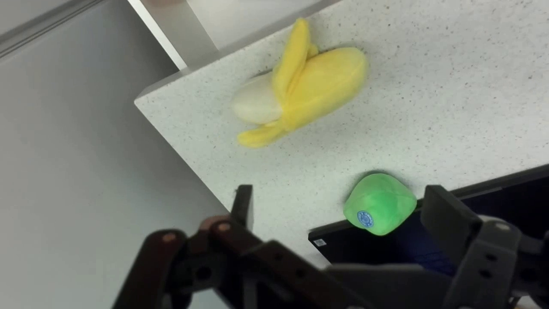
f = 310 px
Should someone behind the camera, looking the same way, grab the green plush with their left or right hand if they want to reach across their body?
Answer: left
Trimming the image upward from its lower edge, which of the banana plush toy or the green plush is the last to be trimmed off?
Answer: the banana plush toy
